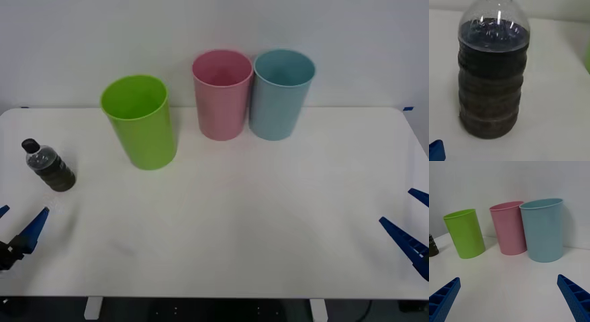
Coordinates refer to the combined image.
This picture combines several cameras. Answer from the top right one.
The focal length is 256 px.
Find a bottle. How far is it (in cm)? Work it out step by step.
Position in the image: (491, 58)
Edges: (459, 50), (526, 50)
Span in the image = 526 - 459 = 67 px
Physical span ≈ 6.5 cm
Depth = focal length * physical span / span in the image = 256 * 6.5 / 67 = 24.8 cm
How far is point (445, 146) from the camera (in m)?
0.275
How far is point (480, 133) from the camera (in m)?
0.289
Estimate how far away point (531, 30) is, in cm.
54.0
